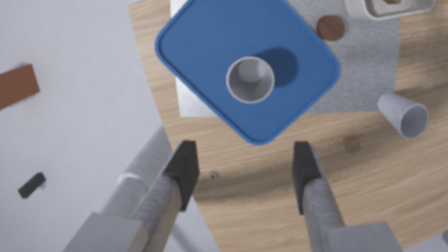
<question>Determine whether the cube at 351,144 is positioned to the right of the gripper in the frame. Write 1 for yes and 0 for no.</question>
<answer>1</answer>
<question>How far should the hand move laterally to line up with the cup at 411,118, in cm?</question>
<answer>right by 31.8 cm</answer>
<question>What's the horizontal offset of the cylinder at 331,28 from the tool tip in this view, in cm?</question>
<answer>right by 13.6 cm</answer>
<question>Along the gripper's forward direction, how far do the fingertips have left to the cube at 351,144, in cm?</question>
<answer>31.6 cm</answer>
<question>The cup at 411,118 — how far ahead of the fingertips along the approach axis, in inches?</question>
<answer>11.0 in</answer>
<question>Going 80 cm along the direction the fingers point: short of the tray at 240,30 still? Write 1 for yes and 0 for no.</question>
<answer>0</answer>
